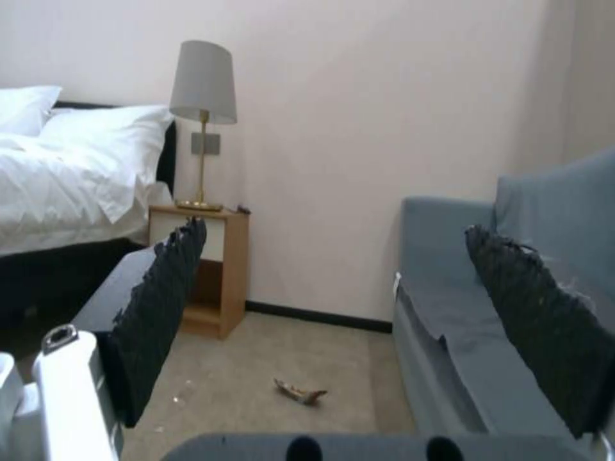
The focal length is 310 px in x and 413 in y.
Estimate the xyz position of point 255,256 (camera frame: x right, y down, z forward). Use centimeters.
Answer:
(-30.2, 11.3, 179.2)

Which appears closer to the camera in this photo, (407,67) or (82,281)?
(82,281)

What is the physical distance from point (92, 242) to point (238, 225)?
611 mm

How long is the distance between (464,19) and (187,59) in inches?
54.37

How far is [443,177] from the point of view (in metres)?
1.644

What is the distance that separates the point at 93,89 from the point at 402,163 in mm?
1878

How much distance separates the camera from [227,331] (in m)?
1.473

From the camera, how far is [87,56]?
1894 millimetres

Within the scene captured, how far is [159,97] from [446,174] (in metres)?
1.668

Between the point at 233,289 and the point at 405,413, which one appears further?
the point at 233,289

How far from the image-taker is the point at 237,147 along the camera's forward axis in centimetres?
180.2

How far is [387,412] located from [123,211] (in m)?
1.129

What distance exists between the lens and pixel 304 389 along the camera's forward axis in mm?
1140

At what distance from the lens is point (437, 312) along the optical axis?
916 millimetres

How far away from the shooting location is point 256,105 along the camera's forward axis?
177.6 centimetres

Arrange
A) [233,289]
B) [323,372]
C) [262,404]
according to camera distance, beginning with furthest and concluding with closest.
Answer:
[233,289] → [323,372] → [262,404]

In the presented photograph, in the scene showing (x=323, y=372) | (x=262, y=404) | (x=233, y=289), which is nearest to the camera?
(x=262, y=404)

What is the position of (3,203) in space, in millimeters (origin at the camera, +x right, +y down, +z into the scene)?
(-832, -55, 850)

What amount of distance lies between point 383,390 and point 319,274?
0.659 m

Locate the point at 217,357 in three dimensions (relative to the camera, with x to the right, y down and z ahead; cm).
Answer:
(-37.0, 39.0, 127.1)

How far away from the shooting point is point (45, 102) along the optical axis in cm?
176.8

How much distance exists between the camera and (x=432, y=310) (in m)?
0.926

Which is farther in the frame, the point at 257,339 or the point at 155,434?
the point at 257,339
